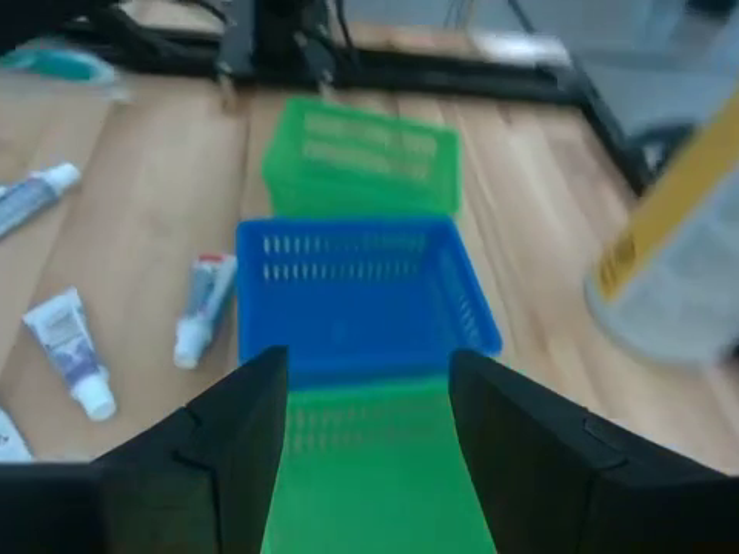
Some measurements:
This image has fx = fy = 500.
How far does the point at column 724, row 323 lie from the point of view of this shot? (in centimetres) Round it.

35 centimetres

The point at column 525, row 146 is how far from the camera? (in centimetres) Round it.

55 centimetres

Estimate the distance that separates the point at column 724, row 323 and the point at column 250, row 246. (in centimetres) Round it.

32 centimetres

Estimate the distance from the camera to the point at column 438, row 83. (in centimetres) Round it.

58 centimetres

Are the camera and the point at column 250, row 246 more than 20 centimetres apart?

yes

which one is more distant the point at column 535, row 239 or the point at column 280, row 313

the point at column 535, row 239

